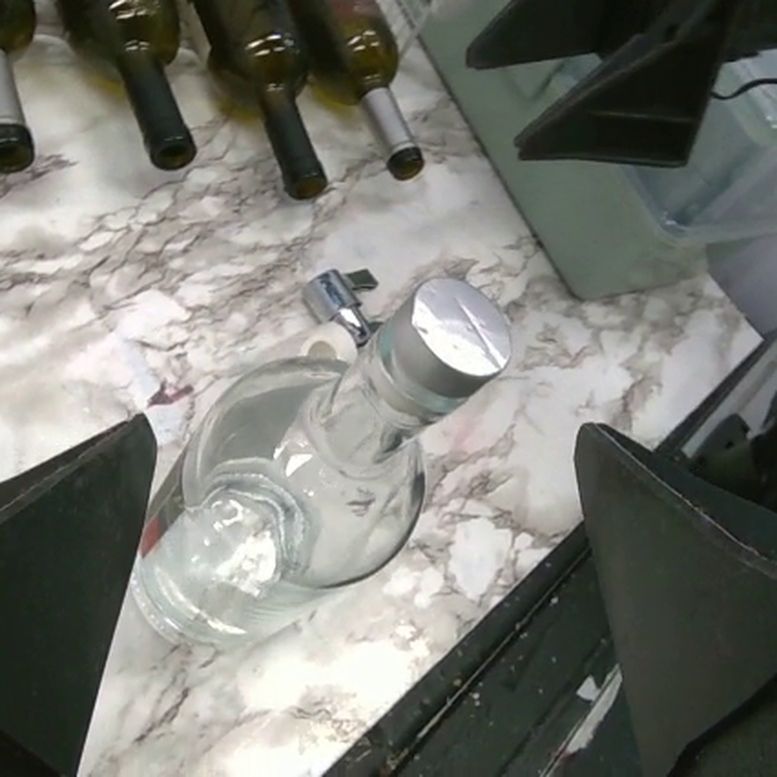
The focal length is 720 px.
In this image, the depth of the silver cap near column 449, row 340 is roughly 19.1 centimeters.
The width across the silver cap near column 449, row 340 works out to 3.0 centimeters.
